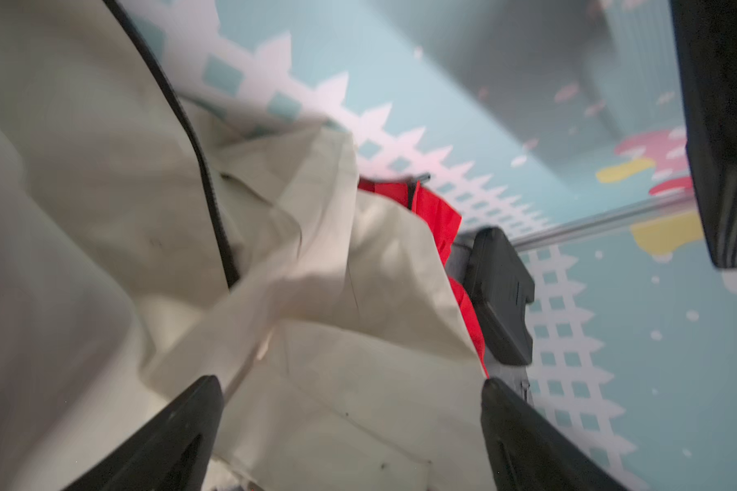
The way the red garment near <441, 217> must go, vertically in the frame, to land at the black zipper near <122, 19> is up.
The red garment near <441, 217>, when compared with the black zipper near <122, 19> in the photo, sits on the right.
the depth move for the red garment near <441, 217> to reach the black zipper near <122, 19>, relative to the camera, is closer
